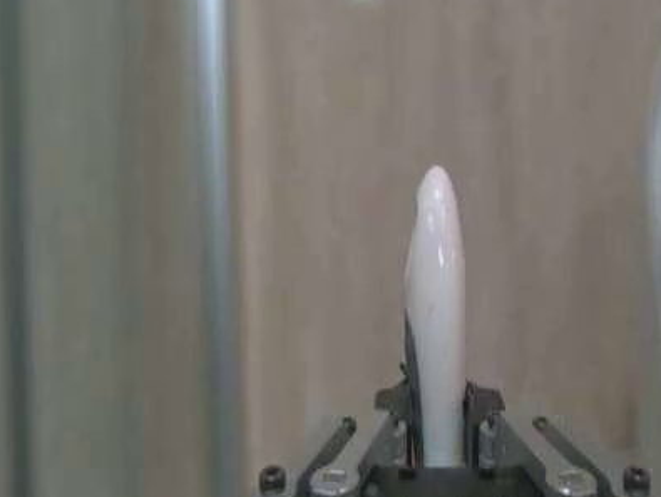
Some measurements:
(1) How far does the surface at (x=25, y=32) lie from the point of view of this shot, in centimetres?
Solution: About 68.0 centimetres.
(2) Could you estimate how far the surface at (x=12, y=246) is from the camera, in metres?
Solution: The depth is 0.681 metres.
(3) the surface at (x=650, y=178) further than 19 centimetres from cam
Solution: Yes
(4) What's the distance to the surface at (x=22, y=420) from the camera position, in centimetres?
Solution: The camera is 67.0 centimetres from the surface at (x=22, y=420).
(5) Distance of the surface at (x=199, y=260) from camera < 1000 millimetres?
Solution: Yes
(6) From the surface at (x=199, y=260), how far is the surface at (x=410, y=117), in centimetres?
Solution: Best guess: 28.2 centimetres.
